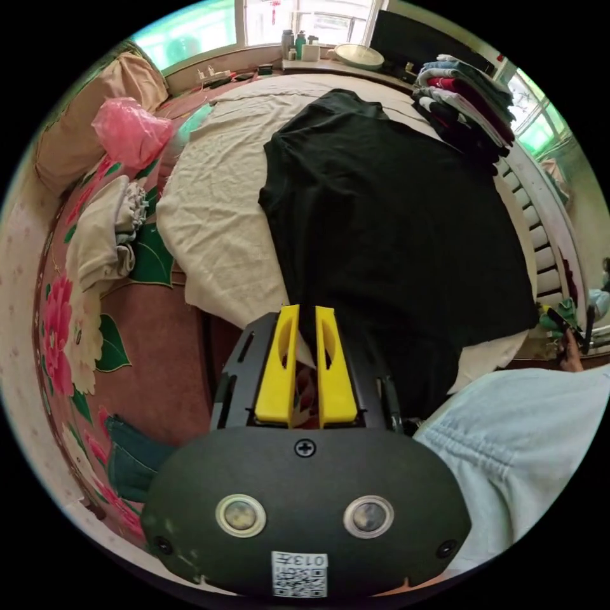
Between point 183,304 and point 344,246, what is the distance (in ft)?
0.85

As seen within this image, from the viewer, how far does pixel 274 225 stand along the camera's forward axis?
191 millimetres

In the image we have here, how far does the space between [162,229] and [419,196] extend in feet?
1.31

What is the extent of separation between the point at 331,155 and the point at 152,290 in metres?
0.38

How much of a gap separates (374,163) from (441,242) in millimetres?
167

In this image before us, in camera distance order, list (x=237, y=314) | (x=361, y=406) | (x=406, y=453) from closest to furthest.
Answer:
(x=406, y=453), (x=361, y=406), (x=237, y=314)

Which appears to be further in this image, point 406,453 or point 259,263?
point 259,263

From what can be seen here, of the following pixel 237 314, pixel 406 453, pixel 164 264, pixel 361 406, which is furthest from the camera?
pixel 164 264

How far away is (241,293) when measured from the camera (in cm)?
18.8

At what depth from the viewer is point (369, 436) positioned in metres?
0.05

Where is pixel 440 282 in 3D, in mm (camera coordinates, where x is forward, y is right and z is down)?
(202, 181, -38)

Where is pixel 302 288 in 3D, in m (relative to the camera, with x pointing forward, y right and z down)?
(0.189, -0.004, -0.023)

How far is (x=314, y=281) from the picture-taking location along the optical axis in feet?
0.64

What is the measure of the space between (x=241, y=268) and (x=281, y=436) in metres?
0.18

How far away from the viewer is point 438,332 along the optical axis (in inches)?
7.77

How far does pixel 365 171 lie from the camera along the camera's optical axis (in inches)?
8.56

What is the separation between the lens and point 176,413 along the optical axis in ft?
0.73

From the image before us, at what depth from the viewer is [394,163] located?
0.750 feet

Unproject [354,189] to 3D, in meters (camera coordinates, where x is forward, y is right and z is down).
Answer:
(0.210, 0.066, -0.167)

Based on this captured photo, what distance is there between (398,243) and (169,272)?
36.2 centimetres

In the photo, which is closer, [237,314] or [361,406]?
[361,406]

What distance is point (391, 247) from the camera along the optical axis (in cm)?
19.9
